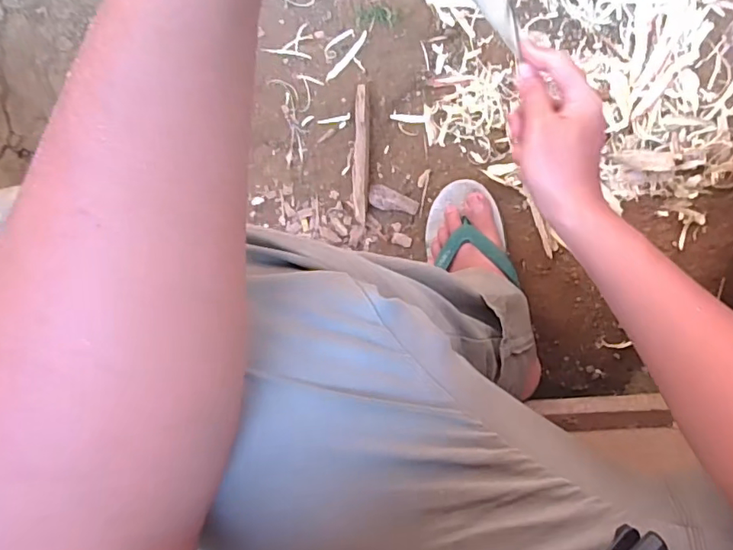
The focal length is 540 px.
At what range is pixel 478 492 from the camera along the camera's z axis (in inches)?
11.98

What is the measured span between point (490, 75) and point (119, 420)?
536 millimetres

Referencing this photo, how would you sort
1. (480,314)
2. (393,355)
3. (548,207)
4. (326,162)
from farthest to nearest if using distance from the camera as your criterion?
(326,162) → (480,314) → (548,207) → (393,355)

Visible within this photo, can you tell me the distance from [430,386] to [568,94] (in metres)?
0.243

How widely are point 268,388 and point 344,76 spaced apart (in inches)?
21.31

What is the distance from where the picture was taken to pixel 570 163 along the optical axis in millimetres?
374

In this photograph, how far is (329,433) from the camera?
27.6cm

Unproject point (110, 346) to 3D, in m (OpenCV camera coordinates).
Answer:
(-0.082, 0.023, 0.194)

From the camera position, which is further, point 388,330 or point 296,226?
point 296,226

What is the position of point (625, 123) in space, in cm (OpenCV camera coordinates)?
(27.5, -16.1, 53.0)

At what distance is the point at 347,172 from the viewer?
0.720m

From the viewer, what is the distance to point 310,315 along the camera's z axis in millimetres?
274

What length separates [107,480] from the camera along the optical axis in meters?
0.197

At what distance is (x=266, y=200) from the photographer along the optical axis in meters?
0.759

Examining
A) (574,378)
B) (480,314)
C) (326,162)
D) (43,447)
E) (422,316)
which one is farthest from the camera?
(326,162)

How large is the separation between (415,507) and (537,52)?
0.333 metres

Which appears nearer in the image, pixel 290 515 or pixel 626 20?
pixel 290 515

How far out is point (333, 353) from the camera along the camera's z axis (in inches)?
11.03

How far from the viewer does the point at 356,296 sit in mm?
293

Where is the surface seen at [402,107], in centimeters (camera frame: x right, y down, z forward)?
(4.7, -21.2, 67.6)

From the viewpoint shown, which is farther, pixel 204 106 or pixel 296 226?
pixel 296 226

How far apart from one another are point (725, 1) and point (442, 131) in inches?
13.00

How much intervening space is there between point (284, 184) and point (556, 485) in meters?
0.544
